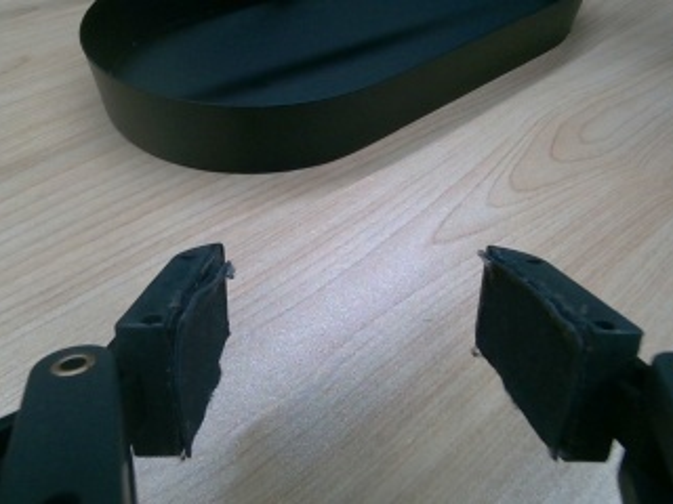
farther from camera: the spot at pixel (301, 376) or the spot at pixel (120, 196)? spot at pixel (120, 196)
Could you tell me how far apart the spot at pixel (301, 376) and the spot at pixel (503, 370) really are in cm? Just the number. 5.7
is the spot at pixel (592, 263) more distant from the lens than the spot at pixel (436, 337)
(Y/N) Y
How far back from the lens is the spot at pixel (284, 337) in cm? Just the number. 13.5
What's the camera's distance to the spot at pixel (503, 370) in cm? Just the number. 9.2
Guess how far the spot at pixel (621, 393) is from the lens. Use cm. Just the number. 6.9
